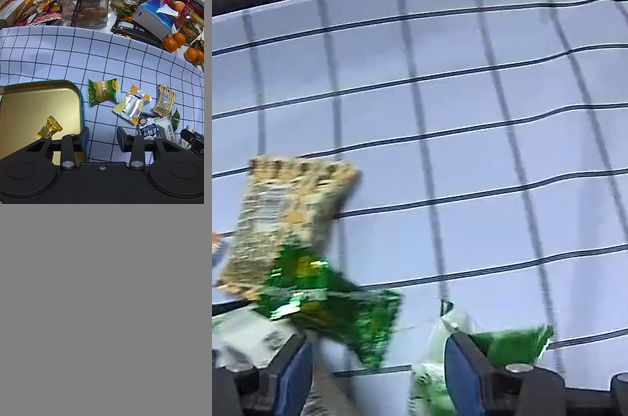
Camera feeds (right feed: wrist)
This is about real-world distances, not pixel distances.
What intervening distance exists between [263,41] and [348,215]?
0.109 m

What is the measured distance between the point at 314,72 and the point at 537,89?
0.115 metres

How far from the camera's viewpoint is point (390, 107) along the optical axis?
9.87 inches

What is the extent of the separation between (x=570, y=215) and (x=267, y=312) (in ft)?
0.427

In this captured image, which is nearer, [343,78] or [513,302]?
[513,302]

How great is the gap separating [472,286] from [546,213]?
0.150 feet

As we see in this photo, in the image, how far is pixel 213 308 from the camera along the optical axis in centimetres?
21.2

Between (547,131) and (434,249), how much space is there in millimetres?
77

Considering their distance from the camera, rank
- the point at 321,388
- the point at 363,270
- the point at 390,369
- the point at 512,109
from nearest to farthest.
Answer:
1. the point at 321,388
2. the point at 390,369
3. the point at 363,270
4. the point at 512,109

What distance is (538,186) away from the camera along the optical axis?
0.221 m

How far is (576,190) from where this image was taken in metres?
0.218

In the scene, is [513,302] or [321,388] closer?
[321,388]

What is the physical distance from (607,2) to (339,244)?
0.643ft

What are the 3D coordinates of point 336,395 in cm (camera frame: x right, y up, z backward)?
(-2.9, -6.7, -17.4)

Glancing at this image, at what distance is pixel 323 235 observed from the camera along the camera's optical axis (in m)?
0.215

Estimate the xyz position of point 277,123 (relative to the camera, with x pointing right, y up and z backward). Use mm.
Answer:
(-73, 44, -256)

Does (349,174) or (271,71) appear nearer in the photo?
(349,174)

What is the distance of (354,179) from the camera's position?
0.235 metres

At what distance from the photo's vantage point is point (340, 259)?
218 millimetres

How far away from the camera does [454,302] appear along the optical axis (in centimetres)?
20.4

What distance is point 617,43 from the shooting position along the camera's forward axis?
9.74 inches

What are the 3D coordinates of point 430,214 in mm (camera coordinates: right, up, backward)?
(4, -3, -223)

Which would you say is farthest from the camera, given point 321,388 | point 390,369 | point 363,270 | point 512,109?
point 512,109
